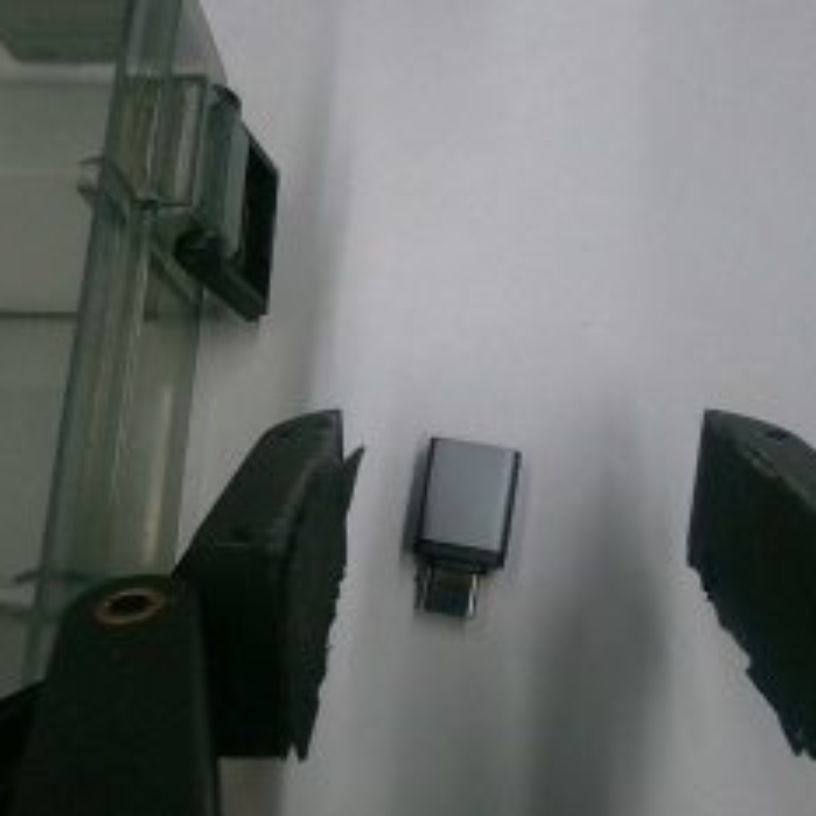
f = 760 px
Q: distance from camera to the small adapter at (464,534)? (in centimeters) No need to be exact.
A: 11
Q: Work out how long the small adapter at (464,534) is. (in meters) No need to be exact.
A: 0.03
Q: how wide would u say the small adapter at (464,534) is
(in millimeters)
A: 14
